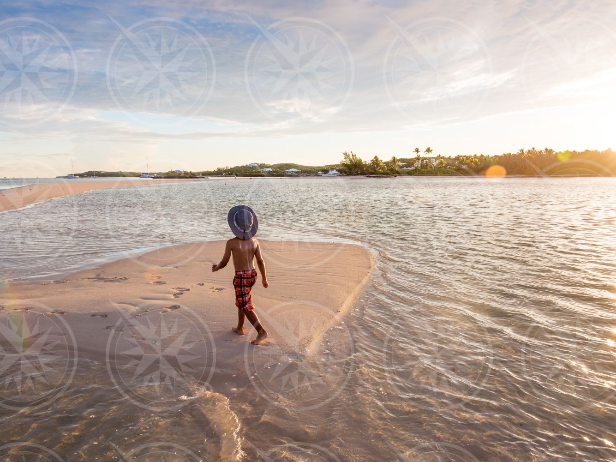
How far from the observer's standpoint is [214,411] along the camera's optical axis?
11.2 ft

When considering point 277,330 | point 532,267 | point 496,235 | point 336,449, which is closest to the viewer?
point 336,449

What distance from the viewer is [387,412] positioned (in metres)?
3.63

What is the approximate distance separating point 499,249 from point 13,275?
604 inches

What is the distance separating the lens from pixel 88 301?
19.8 feet

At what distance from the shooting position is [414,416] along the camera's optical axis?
3602mm

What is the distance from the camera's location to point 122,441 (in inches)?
117

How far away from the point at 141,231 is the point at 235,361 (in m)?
13.2

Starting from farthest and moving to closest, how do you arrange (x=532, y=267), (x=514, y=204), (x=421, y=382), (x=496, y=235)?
(x=514, y=204)
(x=496, y=235)
(x=532, y=267)
(x=421, y=382)

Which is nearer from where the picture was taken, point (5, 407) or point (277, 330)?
point (5, 407)

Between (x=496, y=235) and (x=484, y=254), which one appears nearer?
(x=484, y=254)

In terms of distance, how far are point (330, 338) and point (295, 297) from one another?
170cm

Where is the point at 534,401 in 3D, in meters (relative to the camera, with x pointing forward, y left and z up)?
(3.96, -2.78, -2.10)

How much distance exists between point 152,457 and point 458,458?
9.40 ft

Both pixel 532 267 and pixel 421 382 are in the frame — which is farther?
pixel 532 267

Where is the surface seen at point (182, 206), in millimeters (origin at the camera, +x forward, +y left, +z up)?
(28797, 11648, 2242)

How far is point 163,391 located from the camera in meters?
3.71

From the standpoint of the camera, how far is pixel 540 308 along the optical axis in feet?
22.2

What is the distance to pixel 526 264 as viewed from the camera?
10.1 m

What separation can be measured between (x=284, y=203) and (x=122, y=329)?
27.7 meters

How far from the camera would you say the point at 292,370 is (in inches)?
170

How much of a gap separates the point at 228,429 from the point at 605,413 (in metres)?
4.32

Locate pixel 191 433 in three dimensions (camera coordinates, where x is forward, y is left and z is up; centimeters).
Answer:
(311, 116, -202)
